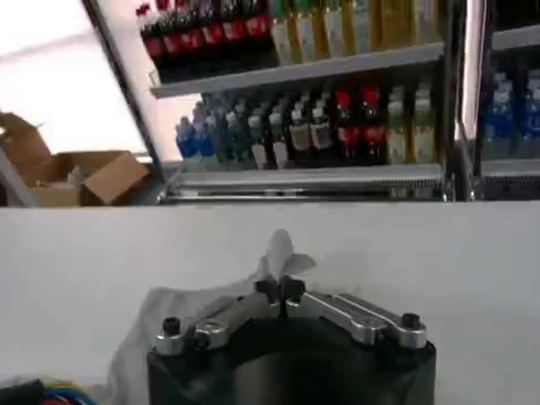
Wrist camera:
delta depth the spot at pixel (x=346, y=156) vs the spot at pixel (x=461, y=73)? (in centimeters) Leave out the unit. 30.3
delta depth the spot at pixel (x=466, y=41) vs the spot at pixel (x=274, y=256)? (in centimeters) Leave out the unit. 49.8
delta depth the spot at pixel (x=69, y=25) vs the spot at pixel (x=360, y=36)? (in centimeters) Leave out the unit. 98.9
